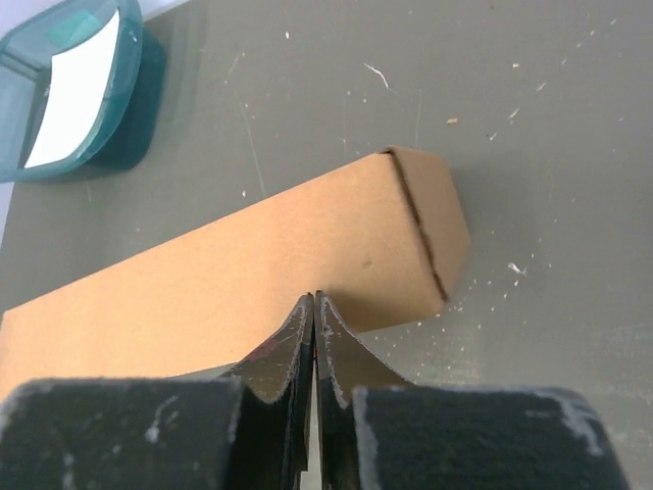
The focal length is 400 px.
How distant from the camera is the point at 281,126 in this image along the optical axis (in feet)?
1.383

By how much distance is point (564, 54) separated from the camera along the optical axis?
301mm

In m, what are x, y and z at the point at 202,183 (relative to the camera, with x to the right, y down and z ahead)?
(-0.143, -0.075, 0.461)

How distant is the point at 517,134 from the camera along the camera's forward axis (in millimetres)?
305

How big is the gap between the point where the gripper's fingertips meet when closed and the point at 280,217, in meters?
0.042

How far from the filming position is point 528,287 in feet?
0.919

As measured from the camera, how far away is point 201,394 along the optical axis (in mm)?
33

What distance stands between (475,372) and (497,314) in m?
0.044

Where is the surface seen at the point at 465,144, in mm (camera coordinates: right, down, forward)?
(113, -84, 323)

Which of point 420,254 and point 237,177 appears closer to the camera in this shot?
point 420,254

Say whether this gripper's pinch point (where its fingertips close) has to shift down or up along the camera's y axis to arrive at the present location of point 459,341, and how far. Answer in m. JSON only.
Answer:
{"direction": "down", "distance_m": 0.048}

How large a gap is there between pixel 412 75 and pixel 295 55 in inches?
5.69

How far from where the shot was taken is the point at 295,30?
1.450ft

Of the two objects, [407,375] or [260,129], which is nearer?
[407,375]

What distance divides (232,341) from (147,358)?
0.051 metres

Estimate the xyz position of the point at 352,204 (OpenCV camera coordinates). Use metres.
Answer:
(0.010, -0.017, 0.157)

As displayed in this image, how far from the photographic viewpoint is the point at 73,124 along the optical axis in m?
0.563

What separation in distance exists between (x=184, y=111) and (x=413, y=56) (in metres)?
0.297

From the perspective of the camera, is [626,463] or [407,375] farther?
[407,375]

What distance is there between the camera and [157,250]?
0.196 metres

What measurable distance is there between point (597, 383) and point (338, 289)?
0.669ft

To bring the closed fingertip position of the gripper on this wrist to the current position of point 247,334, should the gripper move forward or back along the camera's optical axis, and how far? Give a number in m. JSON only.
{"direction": "forward", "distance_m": 0.021}

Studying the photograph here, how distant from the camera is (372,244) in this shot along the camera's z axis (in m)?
0.153

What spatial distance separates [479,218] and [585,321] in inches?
3.91

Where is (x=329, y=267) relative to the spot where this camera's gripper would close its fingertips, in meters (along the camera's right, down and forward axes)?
(0.005, -0.012, 0.010)

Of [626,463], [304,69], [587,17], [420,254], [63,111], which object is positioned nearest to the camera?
[420,254]

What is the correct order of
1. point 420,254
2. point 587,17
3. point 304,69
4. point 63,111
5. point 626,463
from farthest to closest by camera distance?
point 63,111 → point 304,69 → point 587,17 → point 626,463 → point 420,254
